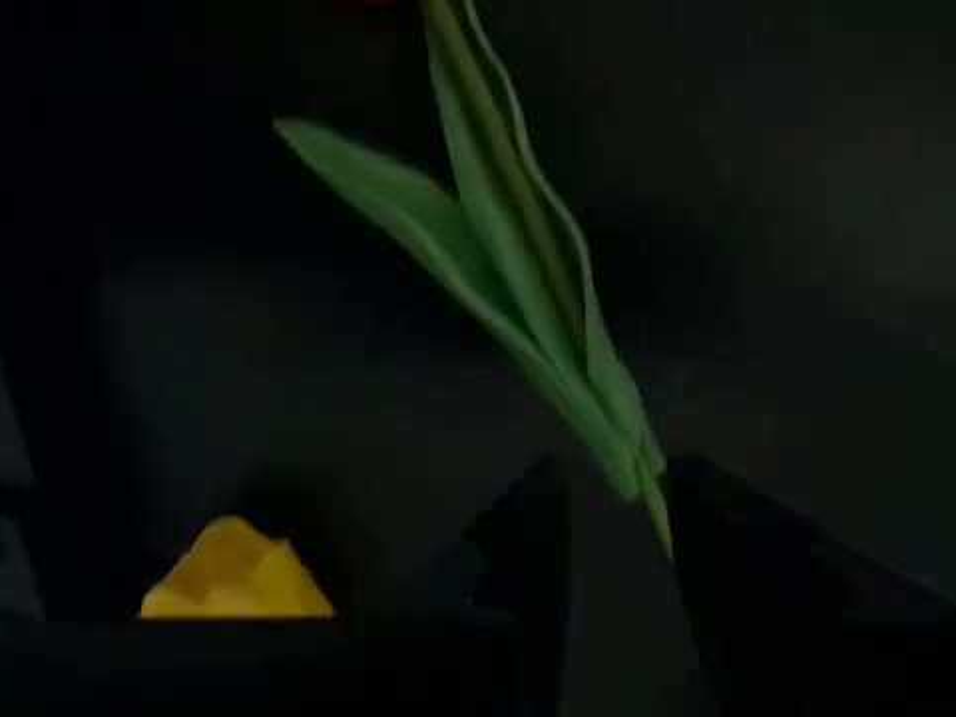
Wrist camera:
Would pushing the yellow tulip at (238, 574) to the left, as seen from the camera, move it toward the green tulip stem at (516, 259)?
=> no
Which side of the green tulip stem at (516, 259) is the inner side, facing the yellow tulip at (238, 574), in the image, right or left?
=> left
